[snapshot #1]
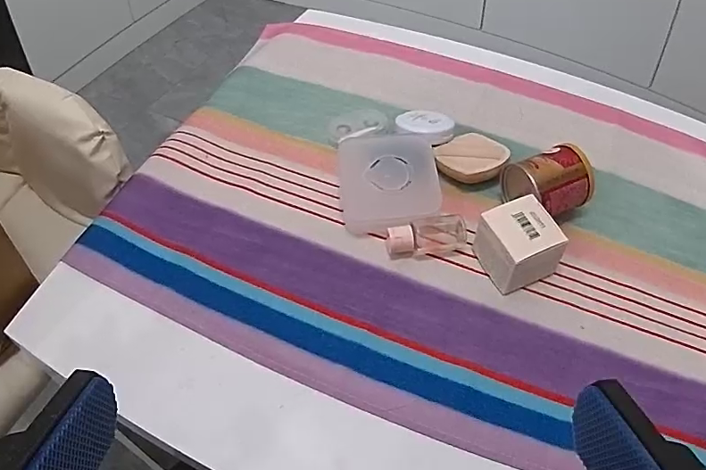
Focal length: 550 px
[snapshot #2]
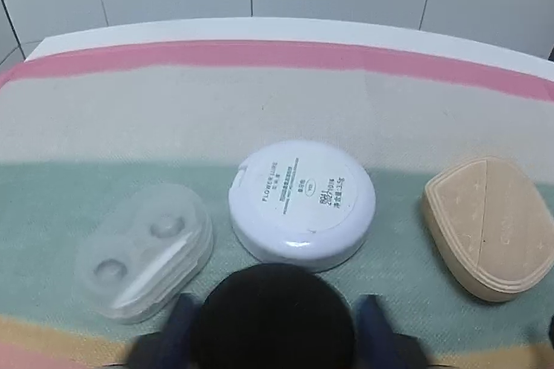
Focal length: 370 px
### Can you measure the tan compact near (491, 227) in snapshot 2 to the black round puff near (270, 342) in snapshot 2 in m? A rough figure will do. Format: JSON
{"estimate_m": 0.09}

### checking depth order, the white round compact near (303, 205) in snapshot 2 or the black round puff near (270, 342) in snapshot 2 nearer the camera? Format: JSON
{"estimate": "black round puff"}

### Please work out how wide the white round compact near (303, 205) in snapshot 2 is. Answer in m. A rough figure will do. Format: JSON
{"estimate_m": 0.05}

